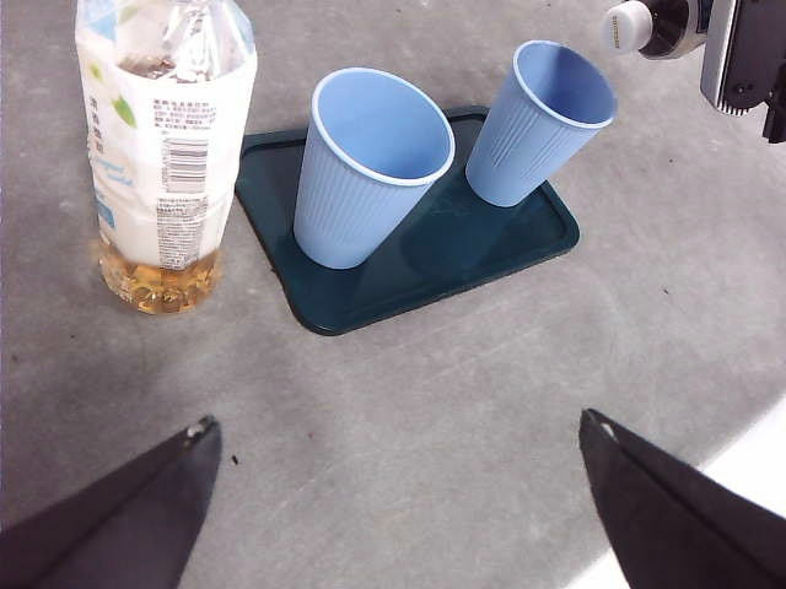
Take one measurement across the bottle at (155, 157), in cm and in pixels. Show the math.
Real size ≈ 6.1 cm
Edge pixels: (89, 157), (238, 157)
Size in pixels = 238 - 89 = 149 px
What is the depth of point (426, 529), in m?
0.319
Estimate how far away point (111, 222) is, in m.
0.264
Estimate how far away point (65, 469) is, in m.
0.270
